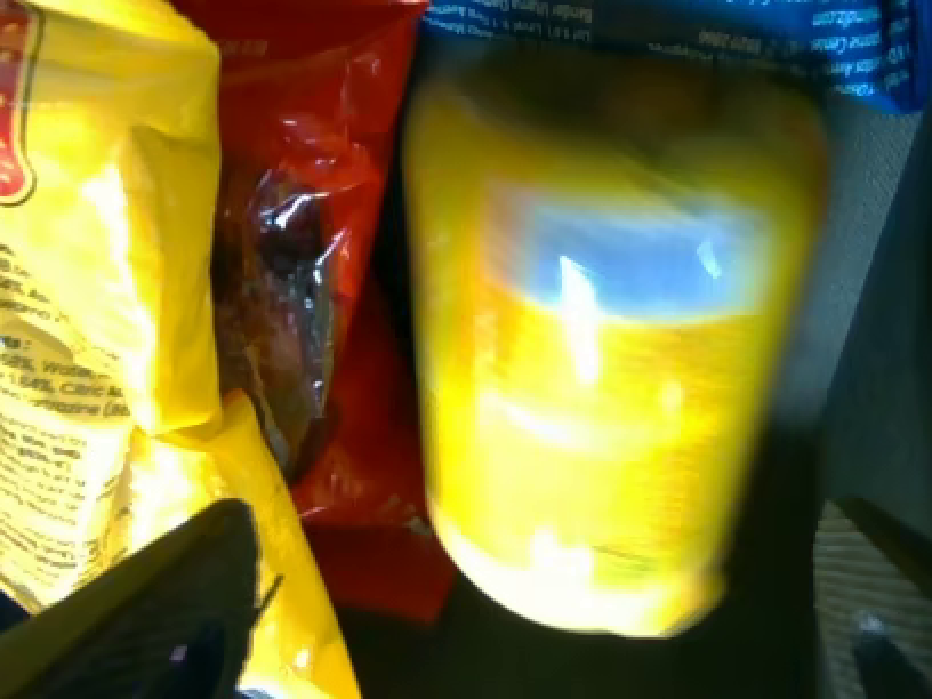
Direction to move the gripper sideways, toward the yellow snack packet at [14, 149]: left.
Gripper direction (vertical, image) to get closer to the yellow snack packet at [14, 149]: up.
